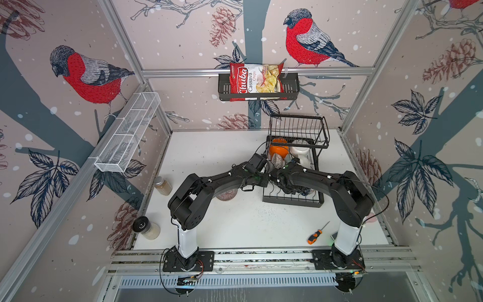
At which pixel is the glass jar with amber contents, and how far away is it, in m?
(162, 185), 0.882 m
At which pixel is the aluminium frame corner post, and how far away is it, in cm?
(106, 6), 71.4 cm
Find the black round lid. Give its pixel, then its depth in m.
(141, 221), 0.742 m
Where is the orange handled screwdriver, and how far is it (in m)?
(313, 238), 0.790 m
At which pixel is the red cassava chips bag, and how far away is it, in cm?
(244, 77), 88.2 cm
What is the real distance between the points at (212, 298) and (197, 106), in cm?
94.1
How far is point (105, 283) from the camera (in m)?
0.709
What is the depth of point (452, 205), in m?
0.605
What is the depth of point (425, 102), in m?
0.684
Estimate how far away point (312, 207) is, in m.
0.879
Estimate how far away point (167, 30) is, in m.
0.823
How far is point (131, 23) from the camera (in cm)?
78.3
